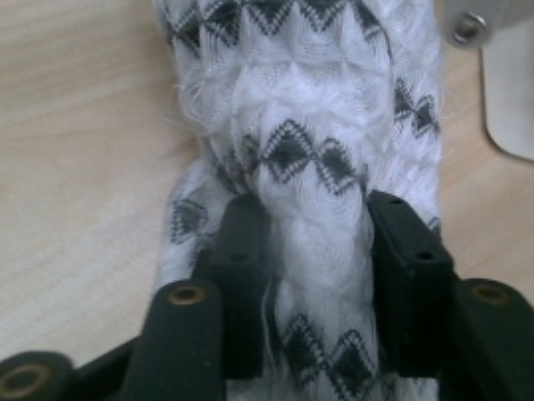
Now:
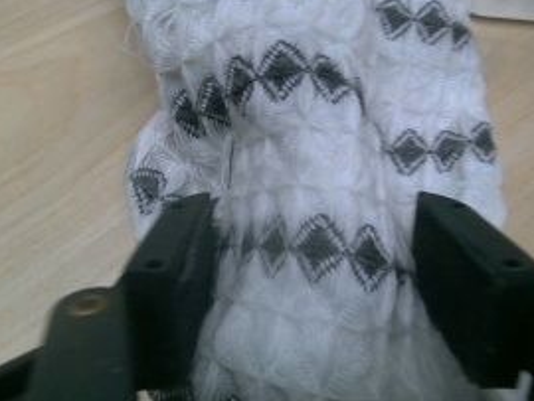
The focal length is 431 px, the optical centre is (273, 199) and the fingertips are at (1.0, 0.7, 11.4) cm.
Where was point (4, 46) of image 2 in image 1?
[30, 104]
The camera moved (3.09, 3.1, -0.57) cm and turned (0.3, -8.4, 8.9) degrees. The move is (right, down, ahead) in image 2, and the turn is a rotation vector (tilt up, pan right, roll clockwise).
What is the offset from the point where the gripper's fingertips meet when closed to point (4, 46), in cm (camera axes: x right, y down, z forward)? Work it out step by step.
Same point in image 1: (30, 104)
Lens distortion: small
Corrected for the turn = (30, 104) rotated by (-0.3, 8.4, -8.9) degrees = (97, 144)
Parallax in y = 144 - 46 = 98 px
Pixels from centre = 144 - 199 = -55 px
Depth = (focal length * move down - pixels from centre * move ahead) / parallax = (431 * 3.1 - (-55) * (-0.57)) / 98 = (1336.1 - 31.35) / 98 = 1304.75 / 98 = 13.3 cm
Right of the camera = (x - centre x) * depth / focal length = (4 - 273) * 13.3 / 431 = -8.3 cm
Down from the camera = (y - centre y) * depth / focal length = (46 - 199) * 13.3 / 431 = -4.7 cm
Offset = (right, down, depth) - fingertips = (-8.3, -4.7, 13.3) - (1.0, 0.7, 11.4) = (-9.3, -5.4, 1.9) cm
Is that point where the fingertips would close? no
